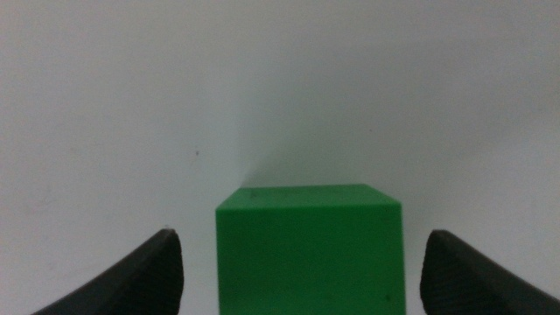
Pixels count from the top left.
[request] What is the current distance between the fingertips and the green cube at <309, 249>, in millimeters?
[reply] About 19 mm.
